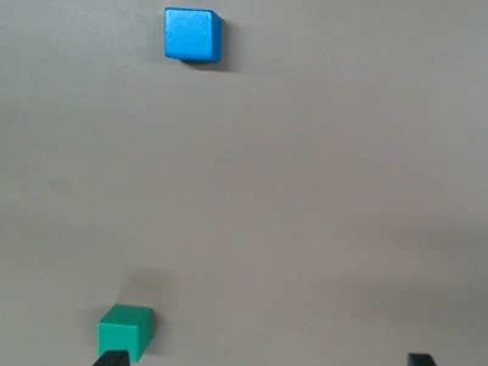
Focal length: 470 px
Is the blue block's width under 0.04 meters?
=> No.
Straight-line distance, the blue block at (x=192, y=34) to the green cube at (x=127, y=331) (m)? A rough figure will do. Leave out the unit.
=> 0.35
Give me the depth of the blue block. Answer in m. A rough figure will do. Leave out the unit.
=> 0.48
